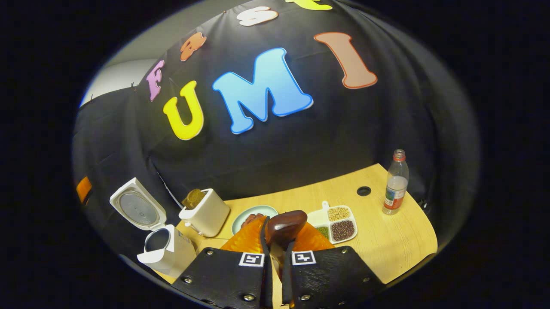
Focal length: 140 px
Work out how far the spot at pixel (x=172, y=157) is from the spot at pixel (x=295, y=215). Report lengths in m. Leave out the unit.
0.85

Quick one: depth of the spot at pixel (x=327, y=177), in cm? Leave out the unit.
53

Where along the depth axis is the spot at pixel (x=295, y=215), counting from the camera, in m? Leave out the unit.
0.09

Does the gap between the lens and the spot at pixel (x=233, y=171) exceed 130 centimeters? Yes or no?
no

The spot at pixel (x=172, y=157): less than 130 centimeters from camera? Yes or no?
yes

